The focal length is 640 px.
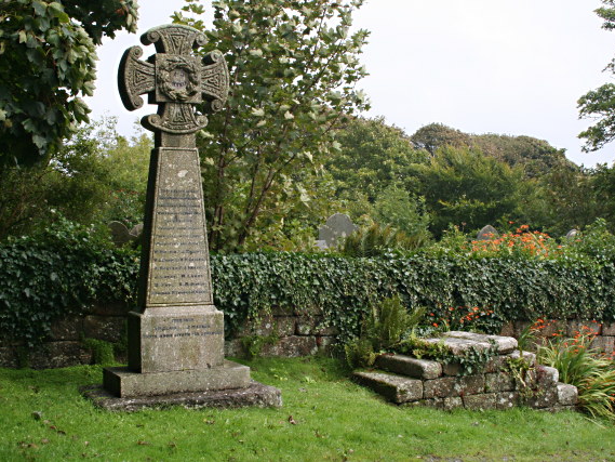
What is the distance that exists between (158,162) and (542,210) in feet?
76.8

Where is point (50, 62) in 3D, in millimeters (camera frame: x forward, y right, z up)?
(5627, -2243, 1470)

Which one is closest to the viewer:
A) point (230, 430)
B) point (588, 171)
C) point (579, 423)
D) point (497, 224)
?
point (230, 430)

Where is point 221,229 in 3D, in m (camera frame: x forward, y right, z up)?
(8.47, -1.14, 0.01)

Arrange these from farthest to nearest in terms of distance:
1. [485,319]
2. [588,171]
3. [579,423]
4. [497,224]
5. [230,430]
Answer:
[497,224] > [588,171] > [485,319] > [579,423] > [230,430]

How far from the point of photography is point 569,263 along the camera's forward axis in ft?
35.6

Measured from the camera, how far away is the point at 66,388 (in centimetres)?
633

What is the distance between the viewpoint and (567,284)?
1065 centimetres

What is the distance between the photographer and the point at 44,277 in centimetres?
698

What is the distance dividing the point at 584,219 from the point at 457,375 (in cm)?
1784

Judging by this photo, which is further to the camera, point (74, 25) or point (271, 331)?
point (271, 331)

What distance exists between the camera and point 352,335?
8.69 meters

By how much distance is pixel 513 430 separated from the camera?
7.36m

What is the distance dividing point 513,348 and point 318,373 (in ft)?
8.51

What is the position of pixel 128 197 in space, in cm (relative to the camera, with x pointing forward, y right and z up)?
(1761, -490, 92)

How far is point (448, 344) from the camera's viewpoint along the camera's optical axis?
26.0 feet

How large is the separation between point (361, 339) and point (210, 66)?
4.01m

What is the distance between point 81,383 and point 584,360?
6.80 metres

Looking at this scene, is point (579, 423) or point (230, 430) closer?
point (230, 430)

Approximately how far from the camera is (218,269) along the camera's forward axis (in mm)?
7708

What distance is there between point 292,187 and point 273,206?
0.38 m

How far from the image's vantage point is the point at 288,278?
817 cm

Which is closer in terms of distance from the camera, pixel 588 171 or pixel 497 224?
pixel 588 171
